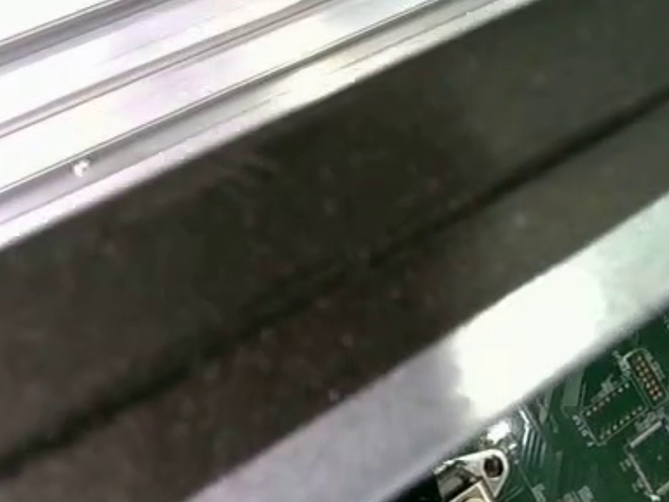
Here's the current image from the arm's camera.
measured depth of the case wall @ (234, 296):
3.1 centimeters
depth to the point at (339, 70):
21.9 centimeters
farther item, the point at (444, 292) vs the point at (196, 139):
The point at (196, 139)
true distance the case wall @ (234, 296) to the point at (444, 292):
1.0 centimeters
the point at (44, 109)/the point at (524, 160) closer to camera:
The point at (524, 160)
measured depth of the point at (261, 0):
21.4 centimeters
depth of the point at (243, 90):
21.1 centimeters
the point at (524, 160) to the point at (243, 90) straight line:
18.5 centimeters
